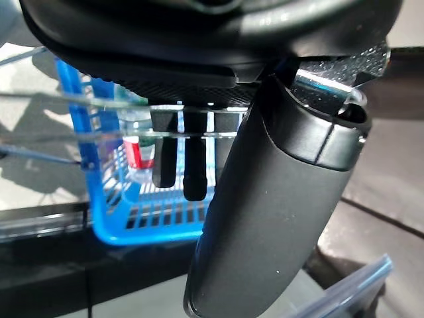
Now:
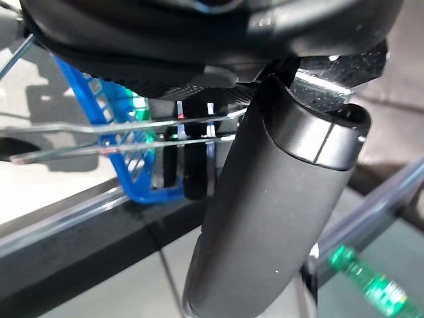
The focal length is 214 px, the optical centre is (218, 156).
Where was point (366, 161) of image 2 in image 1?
[329, 251]
